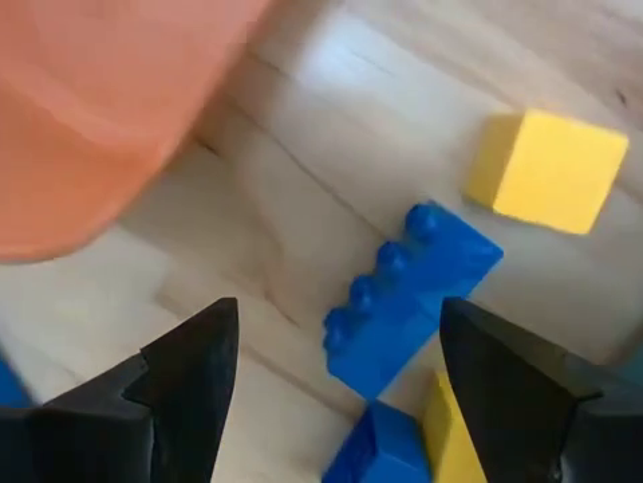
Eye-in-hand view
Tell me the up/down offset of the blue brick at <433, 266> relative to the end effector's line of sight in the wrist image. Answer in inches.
Approximately 0.2 inches up.
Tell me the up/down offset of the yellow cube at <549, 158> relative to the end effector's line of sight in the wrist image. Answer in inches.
Approximately 1.4 inches up.
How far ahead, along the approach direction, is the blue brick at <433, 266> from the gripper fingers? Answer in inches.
Looks like 0.9 inches.
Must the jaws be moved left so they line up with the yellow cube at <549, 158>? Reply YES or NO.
NO
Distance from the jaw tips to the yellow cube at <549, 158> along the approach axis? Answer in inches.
About 1.0 inches.
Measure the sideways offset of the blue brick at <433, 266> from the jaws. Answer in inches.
Roughly 1.2 inches right.
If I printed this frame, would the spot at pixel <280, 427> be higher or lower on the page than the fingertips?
The spot at pixel <280, 427> is lower in the frame.
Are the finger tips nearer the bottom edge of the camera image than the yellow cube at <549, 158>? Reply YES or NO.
YES.
